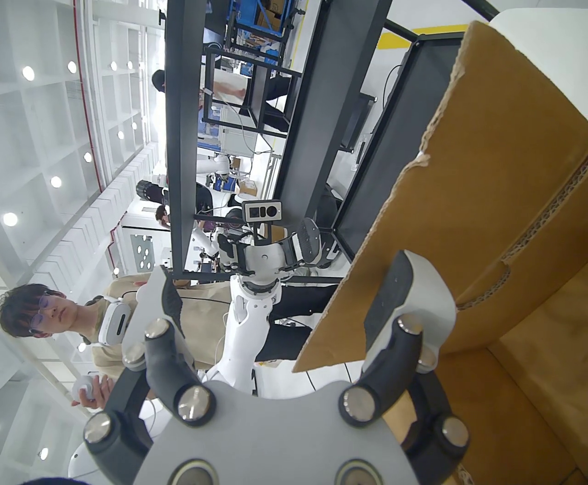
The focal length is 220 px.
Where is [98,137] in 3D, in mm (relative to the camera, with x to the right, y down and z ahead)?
(-3700, -2059, 4074)

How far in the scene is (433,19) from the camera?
917mm

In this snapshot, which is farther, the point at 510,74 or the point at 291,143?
the point at 291,143

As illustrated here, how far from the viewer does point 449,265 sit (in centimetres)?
12.9

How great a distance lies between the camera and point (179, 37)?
32.2 cm

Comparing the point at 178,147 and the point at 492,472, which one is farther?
the point at 178,147

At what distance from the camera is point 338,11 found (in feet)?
1.566

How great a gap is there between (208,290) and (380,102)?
1.358m

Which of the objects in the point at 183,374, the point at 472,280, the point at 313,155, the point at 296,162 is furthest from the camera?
the point at 296,162

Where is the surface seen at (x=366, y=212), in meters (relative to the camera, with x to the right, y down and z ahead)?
(0.316, -0.118, 0.904)

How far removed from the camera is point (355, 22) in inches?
16.05

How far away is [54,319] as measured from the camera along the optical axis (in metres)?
0.707

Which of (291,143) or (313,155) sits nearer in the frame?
(313,155)

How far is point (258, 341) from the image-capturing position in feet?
1.504

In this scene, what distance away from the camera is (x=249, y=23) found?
6.567 feet

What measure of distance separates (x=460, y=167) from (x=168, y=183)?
0.492 meters

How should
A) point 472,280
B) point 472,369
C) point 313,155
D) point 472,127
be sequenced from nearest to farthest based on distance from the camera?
point 472,127, point 472,280, point 472,369, point 313,155

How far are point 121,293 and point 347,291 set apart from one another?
976mm

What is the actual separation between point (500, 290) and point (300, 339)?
865mm

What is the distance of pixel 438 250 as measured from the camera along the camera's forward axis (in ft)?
0.391

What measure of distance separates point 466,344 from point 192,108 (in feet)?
2.140

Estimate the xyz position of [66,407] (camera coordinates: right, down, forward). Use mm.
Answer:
(-3848, 2825, 3512)

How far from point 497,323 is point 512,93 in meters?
0.233
